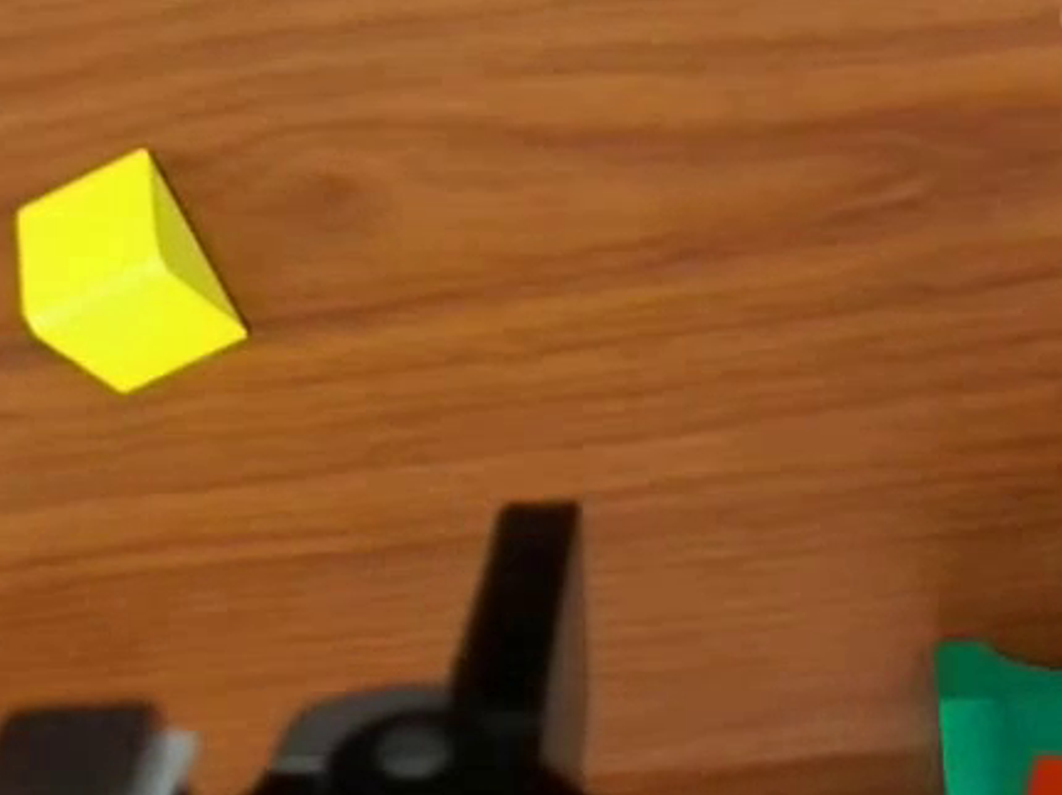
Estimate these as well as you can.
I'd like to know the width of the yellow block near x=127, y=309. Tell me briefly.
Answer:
The yellow block near x=127, y=309 measures 3.4 cm across.
